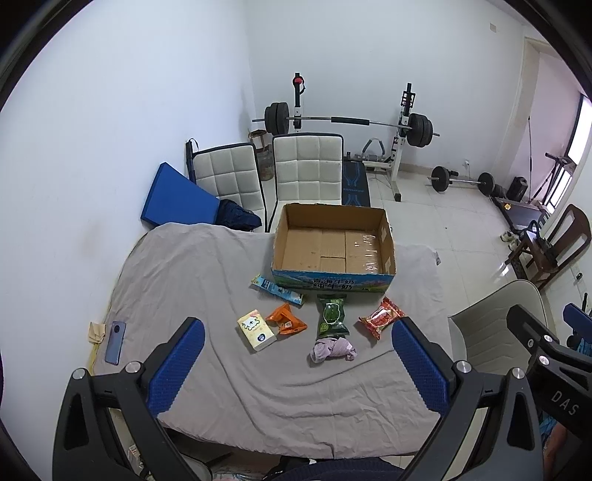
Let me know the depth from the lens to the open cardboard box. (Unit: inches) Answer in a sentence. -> The camera is 31 inches from the open cardboard box.
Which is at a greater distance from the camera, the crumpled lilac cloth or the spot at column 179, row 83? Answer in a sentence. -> The spot at column 179, row 83 is further away.
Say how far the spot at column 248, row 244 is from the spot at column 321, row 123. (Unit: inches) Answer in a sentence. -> It's about 69 inches.
